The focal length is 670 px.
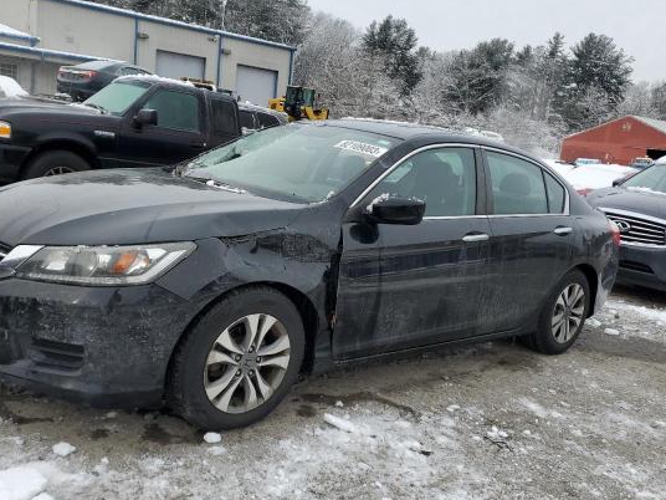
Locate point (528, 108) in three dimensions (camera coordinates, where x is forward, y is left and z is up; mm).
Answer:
(76600, -22105, 15957)

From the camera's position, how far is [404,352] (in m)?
4.06

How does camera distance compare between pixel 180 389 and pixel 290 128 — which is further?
pixel 290 128

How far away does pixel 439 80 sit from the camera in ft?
226

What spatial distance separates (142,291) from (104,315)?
183mm

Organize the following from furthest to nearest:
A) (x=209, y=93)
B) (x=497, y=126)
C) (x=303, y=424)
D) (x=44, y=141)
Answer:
(x=497, y=126), (x=209, y=93), (x=44, y=141), (x=303, y=424)

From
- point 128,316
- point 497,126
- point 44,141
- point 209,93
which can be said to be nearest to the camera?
point 128,316

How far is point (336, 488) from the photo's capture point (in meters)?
3.02

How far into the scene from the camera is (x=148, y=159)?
26.1 ft

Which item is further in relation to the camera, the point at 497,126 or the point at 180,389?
the point at 497,126

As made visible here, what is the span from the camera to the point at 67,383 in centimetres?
287

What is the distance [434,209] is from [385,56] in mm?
59912

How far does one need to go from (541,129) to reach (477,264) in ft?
230

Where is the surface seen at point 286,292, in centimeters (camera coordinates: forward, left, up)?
(338, 23, -22)

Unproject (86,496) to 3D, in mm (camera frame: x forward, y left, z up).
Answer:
(2681, 988, -987)

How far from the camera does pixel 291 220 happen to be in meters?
3.40

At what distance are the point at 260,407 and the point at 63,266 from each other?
119 cm

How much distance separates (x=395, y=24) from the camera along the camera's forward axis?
62.8 m

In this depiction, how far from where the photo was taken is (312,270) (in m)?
3.43

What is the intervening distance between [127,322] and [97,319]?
12cm

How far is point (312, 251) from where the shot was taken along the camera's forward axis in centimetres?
344

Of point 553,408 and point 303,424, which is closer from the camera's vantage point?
point 303,424

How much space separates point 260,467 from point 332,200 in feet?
4.61
